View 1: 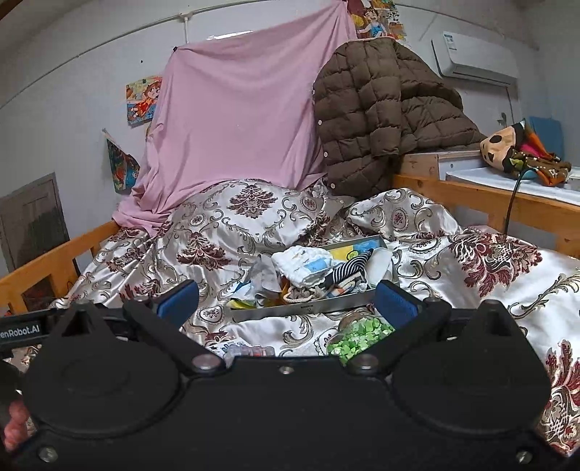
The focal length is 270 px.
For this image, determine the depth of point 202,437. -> It's 3.7 cm away.
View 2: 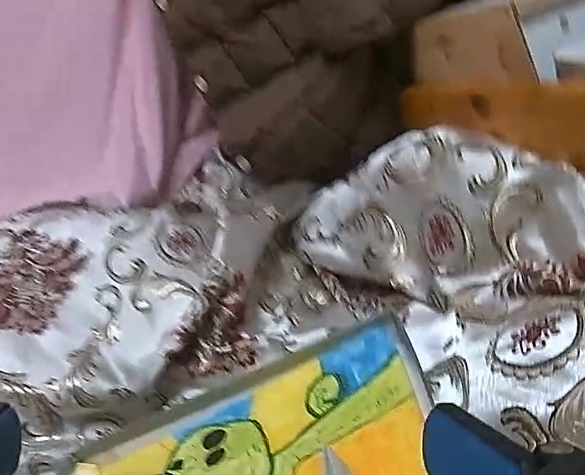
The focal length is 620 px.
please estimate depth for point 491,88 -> About 56.6 cm.
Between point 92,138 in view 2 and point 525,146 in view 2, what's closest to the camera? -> That's point 525,146 in view 2.
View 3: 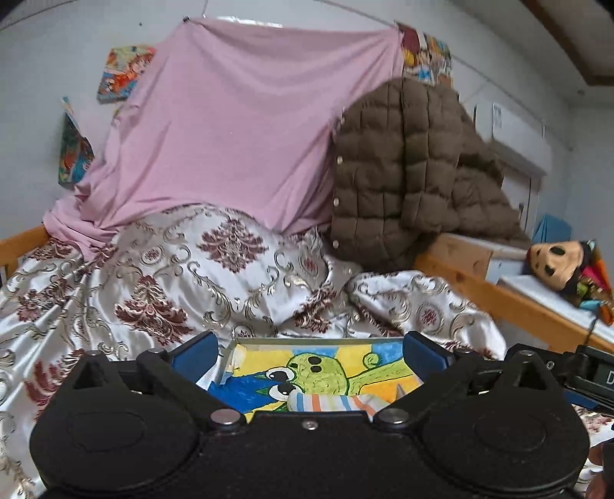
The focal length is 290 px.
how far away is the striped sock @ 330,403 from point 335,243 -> Just about 60.6 cm.
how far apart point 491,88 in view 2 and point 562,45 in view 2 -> Just about 8.8 cm.
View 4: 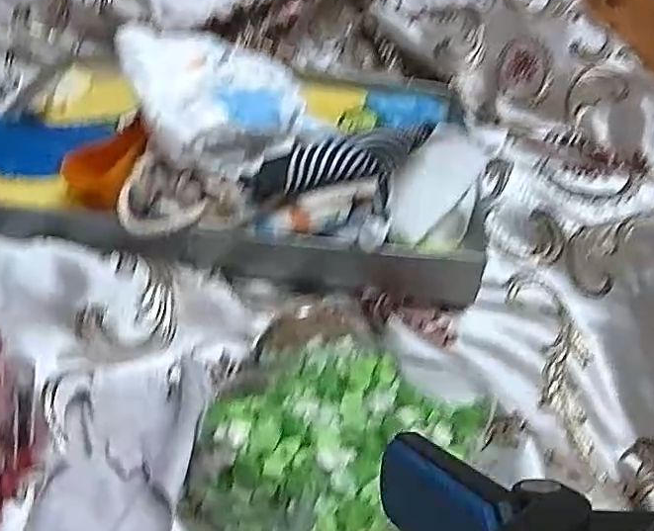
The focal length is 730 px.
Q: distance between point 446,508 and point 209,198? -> 39.1 cm or so.
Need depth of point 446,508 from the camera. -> Depth: 11.1 cm.
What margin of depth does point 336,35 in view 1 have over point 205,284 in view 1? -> 56.5 cm more distance.
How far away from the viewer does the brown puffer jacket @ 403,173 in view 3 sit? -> 80.0 cm.
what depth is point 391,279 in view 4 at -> It's 47.0 cm away.
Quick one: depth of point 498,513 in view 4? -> The depth is 9.9 cm.
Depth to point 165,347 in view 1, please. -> Maybe 6.3 cm.
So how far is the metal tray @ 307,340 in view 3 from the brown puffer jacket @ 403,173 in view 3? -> About 56.3 cm.
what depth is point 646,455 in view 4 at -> About 37.6 cm from the camera.
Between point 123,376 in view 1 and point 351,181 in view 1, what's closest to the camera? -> Looks like point 123,376 in view 1.
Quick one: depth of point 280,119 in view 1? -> Approximately 131.8 cm.
